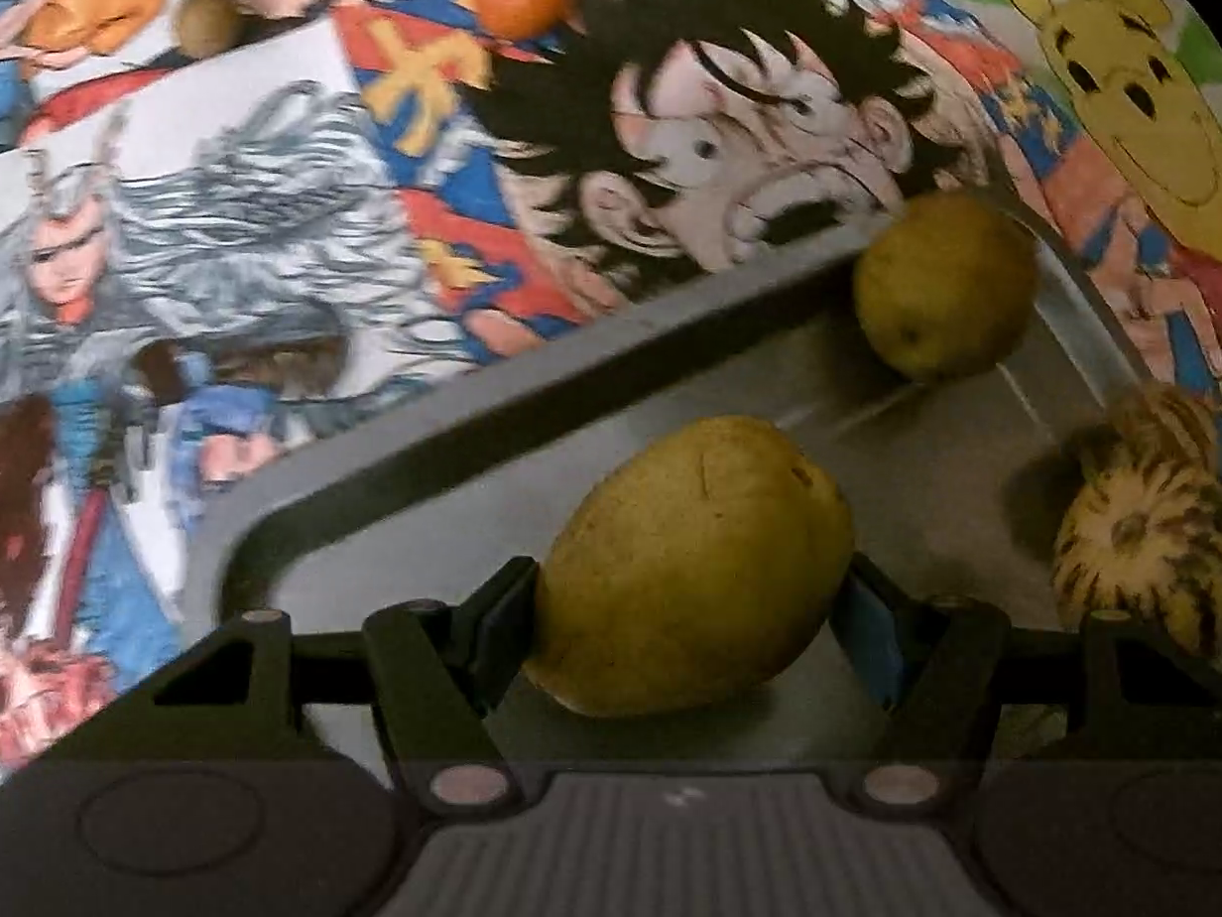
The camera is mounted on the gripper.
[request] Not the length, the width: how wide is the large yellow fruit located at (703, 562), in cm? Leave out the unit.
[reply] 6.7
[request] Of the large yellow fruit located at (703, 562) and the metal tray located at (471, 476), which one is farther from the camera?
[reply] metal tray
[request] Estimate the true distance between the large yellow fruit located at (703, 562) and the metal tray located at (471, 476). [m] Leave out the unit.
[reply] 0.081
